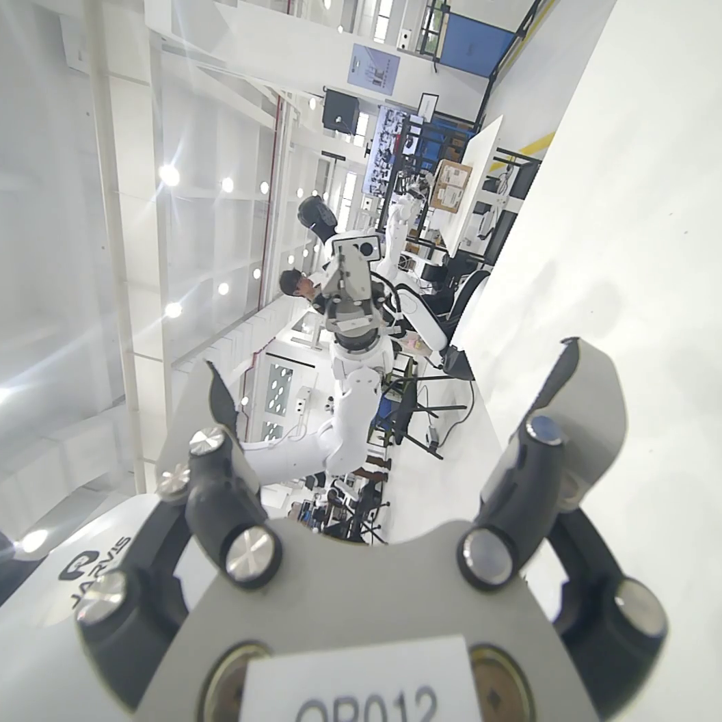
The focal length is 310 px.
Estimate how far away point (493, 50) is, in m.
3.814
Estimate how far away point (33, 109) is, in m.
2.492
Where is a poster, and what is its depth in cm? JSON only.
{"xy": [372, 68], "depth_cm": 392.6}
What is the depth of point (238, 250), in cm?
505.4
